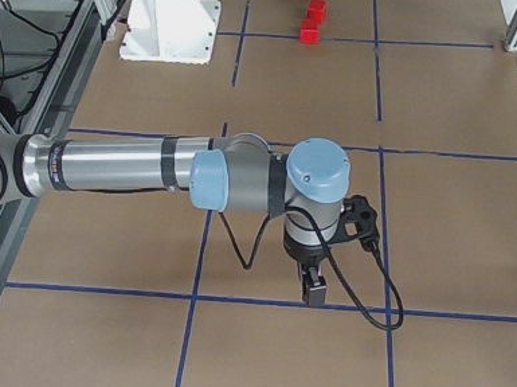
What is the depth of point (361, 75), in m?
1.388
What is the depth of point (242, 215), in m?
1.131
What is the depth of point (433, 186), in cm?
118.2
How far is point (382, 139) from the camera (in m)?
1.261
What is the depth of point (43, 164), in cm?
71.7
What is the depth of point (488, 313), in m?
1.005
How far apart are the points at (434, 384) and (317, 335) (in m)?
0.234
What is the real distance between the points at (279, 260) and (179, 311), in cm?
23.1
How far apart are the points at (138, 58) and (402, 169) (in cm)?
79.6
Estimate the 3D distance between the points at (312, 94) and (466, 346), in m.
0.716
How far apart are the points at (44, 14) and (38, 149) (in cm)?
225.6
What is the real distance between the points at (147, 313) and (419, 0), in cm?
122.2
